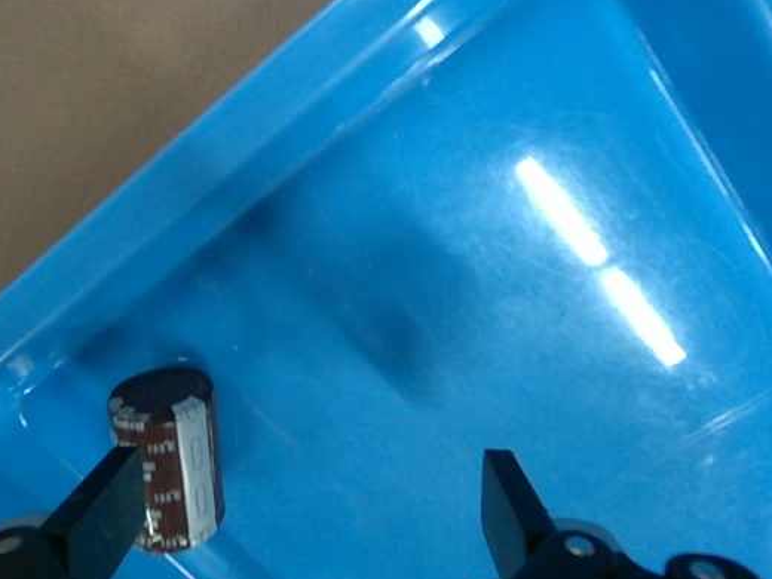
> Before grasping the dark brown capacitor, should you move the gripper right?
no
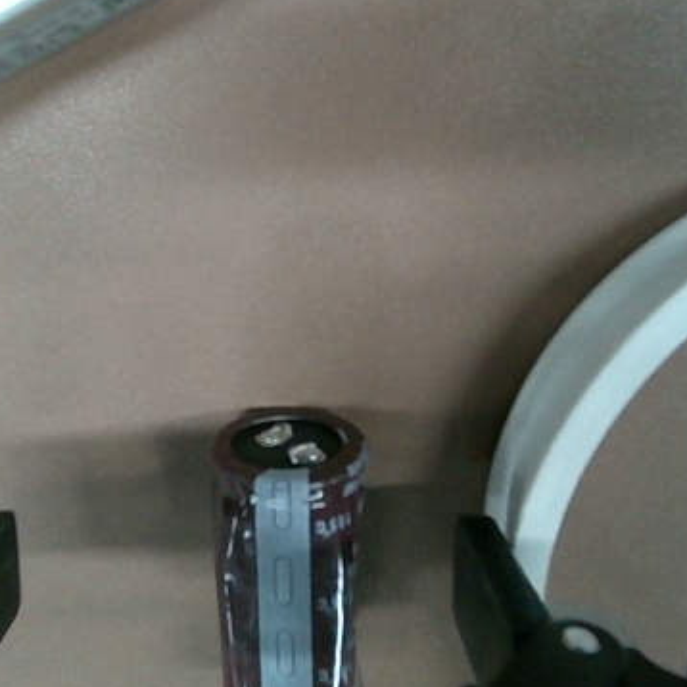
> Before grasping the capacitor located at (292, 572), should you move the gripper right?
yes
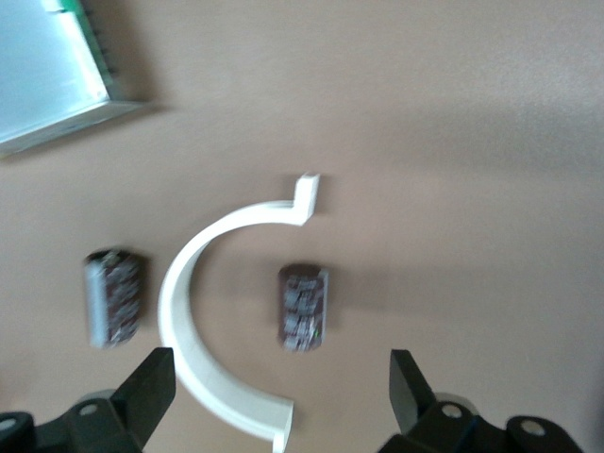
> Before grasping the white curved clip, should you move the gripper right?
no
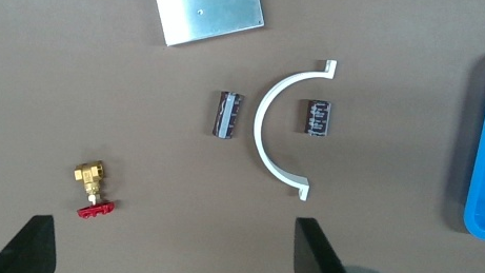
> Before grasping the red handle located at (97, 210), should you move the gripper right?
no
